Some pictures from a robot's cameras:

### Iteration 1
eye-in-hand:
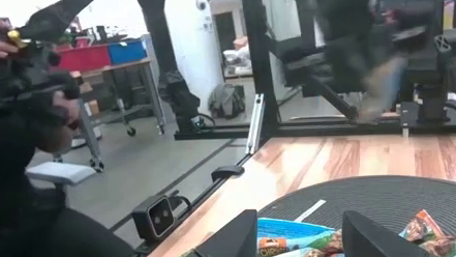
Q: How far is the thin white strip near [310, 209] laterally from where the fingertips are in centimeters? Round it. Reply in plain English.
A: Should be 5cm right.

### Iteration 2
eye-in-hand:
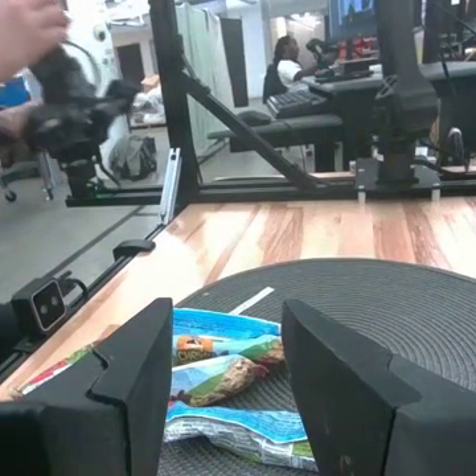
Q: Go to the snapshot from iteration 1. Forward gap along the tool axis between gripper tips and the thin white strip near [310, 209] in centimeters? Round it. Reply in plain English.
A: 31cm ahead.
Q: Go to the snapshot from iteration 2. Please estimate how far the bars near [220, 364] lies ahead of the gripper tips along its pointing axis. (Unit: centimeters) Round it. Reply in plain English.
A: It's 17cm.
